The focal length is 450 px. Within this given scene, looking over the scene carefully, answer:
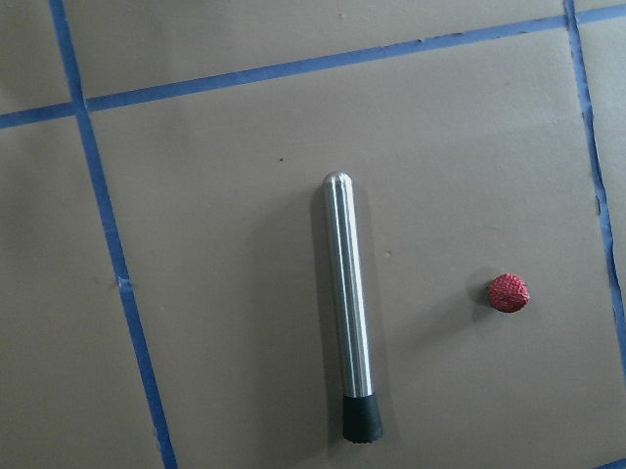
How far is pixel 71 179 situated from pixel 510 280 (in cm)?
34.6

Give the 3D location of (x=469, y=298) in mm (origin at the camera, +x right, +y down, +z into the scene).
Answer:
(131, 52, 382)

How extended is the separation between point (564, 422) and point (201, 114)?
404 millimetres

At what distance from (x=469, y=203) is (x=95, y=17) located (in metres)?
0.323

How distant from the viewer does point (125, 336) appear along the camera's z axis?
0.346m

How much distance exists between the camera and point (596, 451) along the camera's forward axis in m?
0.406

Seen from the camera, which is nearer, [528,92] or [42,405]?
[42,405]

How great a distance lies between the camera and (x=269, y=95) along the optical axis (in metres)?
0.352

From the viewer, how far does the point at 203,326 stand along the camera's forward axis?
0.354m

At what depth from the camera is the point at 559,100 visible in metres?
0.385

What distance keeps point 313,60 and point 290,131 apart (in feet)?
0.192

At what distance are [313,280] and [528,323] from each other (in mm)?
191

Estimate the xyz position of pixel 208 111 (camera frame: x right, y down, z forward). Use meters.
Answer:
(-0.080, -0.095, 0.346)

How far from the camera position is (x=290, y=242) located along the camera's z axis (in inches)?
14.17

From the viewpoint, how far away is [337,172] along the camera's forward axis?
0.347 metres

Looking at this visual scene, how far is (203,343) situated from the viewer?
0.354 meters

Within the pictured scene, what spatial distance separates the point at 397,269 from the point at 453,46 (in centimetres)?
18.7

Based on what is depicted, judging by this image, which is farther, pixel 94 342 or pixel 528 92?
pixel 528 92

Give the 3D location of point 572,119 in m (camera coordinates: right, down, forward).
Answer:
(0.221, -0.100, 0.387)

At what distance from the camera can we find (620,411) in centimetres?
40.7

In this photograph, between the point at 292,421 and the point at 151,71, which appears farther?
the point at 292,421
